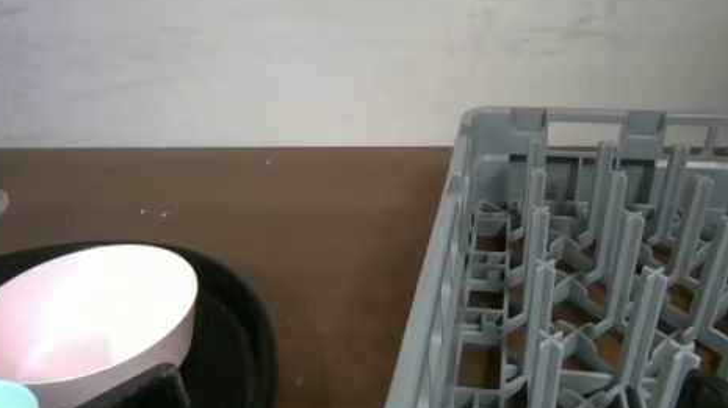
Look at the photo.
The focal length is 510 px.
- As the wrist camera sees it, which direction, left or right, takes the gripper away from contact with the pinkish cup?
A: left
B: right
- B
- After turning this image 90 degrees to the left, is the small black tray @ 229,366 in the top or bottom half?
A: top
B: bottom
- B
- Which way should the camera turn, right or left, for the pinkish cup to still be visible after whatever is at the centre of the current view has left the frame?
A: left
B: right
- A
